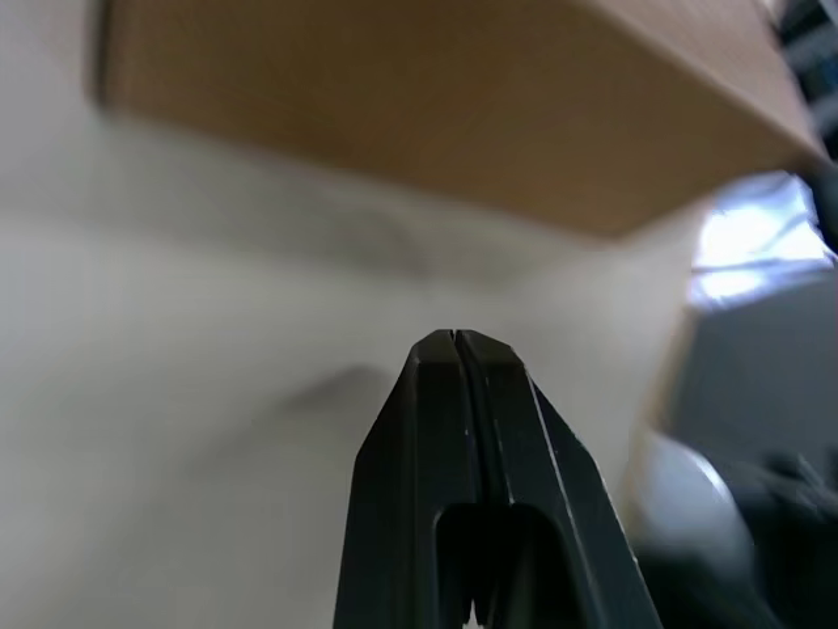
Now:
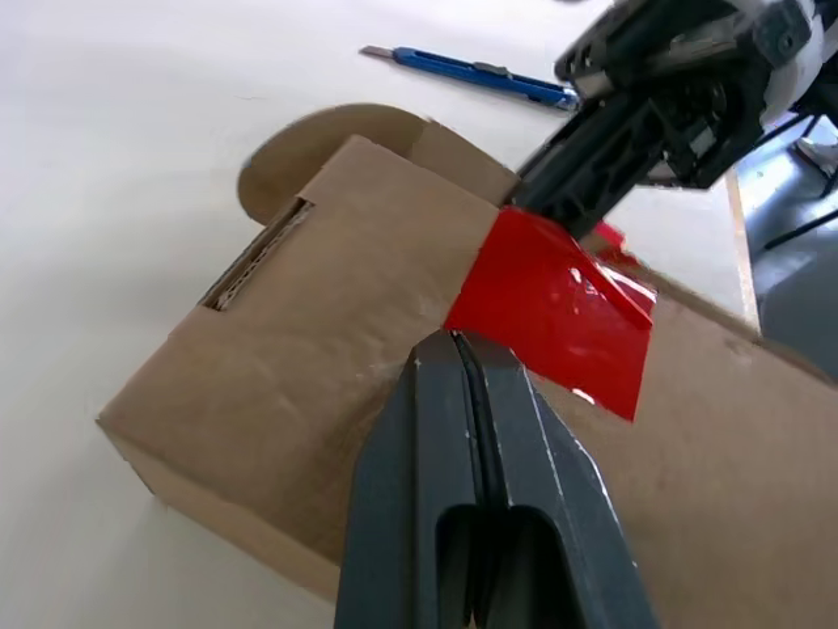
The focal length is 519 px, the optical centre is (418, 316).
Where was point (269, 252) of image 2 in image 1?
out of view
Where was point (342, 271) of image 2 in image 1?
out of view
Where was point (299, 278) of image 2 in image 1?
out of view
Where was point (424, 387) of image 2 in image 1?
on the gripper
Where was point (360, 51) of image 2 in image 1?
out of view
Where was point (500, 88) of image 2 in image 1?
out of view
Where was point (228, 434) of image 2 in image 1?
out of view
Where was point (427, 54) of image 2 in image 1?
out of view
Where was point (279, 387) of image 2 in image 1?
out of view
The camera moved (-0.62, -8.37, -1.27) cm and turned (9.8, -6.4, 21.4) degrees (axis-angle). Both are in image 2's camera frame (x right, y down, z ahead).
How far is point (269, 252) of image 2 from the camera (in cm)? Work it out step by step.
Match in image 1: out of view, so can't triangulate
Depth ≈ 10.9 cm
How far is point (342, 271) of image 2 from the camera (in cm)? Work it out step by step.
Match in image 1: out of view, so can't triangulate
Depth ≈ 11.0 cm
